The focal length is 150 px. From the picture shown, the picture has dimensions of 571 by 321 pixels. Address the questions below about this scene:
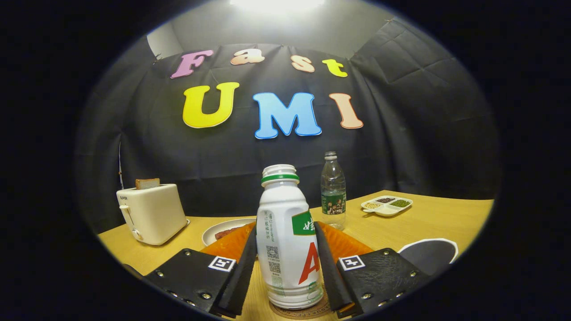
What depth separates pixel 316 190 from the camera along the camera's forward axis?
0.72 m

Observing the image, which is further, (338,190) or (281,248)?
(338,190)

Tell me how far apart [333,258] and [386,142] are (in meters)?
1.03

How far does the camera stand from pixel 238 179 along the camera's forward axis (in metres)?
0.63

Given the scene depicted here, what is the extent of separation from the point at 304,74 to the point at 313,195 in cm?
88.1

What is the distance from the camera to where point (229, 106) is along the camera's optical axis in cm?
63.8

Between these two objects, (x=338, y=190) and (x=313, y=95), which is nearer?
(x=338, y=190)

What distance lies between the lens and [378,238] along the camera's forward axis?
0.25 meters

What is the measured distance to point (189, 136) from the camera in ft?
1.88

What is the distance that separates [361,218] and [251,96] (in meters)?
0.80

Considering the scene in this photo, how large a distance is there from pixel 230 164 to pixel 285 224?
1.915 ft

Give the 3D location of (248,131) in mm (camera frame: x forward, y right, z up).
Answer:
(656, -194, 190)

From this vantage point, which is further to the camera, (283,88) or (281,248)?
(283,88)

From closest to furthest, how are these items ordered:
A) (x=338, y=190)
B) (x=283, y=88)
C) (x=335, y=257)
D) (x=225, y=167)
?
(x=335, y=257), (x=338, y=190), (x=225, y=167), (x=283, y=88)

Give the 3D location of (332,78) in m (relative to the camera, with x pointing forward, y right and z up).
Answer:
(0.856, 0.318, 0.744)

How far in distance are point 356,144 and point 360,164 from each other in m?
0.14

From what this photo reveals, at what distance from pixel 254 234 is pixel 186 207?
2.155ft

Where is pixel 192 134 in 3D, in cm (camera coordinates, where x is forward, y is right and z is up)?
(57.6, -46.6, 17.3)

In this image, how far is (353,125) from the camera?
82.4cm

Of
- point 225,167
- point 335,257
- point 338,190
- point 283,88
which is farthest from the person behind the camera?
point 283,88

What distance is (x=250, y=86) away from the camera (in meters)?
0.68

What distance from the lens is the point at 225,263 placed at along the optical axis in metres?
0.06

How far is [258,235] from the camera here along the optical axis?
0.11 meters
